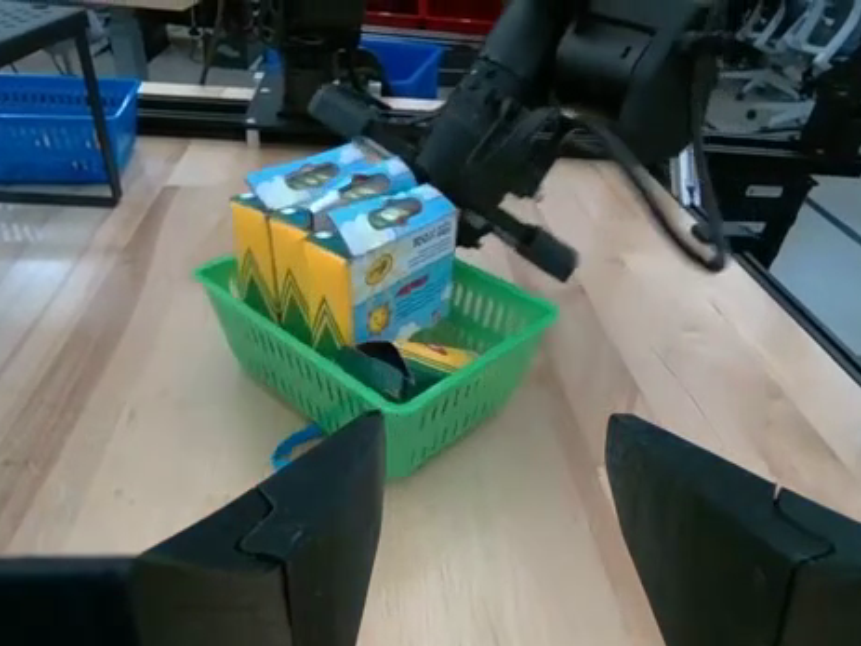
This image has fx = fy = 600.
For the fingertips to be even with the green basket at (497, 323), the arm must advance 19.9 cm.
